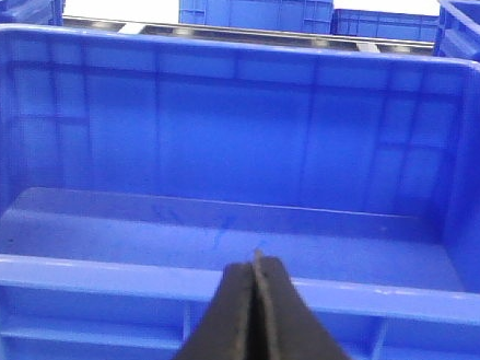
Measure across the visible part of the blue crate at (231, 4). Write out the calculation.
Actual span ≈ 39.5 cm
Edge pixels: (179, 0), (332, 12)
Apparent span = √((332 - 179)² + (12 - 0)²) = 153 px
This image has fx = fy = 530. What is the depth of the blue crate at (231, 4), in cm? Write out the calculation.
Depth = focal length · actual span / apparent span = 530 · 39.5 / 153 = 136.8 cm
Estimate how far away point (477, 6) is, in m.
0.728
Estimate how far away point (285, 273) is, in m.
0.104
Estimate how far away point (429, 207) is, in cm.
50.4
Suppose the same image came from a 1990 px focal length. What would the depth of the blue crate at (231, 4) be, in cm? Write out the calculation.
Depth = focal length · actual span / apparent span = 1990 · 39.5 / 153 = 513.8 cm
